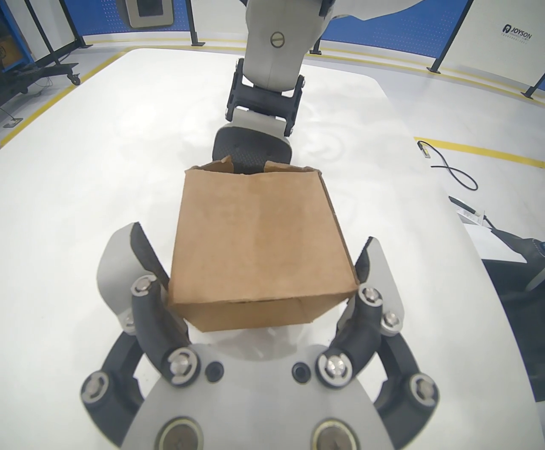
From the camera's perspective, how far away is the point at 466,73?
7.748 ft

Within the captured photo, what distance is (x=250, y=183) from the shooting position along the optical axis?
0.116 metres

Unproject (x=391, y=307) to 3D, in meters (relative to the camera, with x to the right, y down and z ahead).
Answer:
(0.055, 0.033, 0.083)

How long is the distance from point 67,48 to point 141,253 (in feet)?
12.502

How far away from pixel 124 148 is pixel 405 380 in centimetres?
32.8

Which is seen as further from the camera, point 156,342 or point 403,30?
point 403,30

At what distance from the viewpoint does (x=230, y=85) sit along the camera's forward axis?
37.2cm

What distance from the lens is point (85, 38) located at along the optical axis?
229.7 centimetres

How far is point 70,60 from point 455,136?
3.951 metres

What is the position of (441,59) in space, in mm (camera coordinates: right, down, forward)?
(2213, -2069, 2226)

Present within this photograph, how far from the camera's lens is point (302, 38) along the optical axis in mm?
114

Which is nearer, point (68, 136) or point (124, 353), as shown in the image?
point (124, 353)

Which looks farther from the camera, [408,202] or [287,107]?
[408,202]

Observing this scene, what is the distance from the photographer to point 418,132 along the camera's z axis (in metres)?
1.464

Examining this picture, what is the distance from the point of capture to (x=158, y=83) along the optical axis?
14.19 inches

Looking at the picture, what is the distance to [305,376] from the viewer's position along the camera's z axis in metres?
0.058

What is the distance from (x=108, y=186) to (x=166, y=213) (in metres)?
0.080

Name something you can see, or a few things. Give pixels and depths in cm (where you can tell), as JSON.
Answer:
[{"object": "carton", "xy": [255, 204], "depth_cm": 10.6}, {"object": "thin black cable", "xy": [451, 170]}]
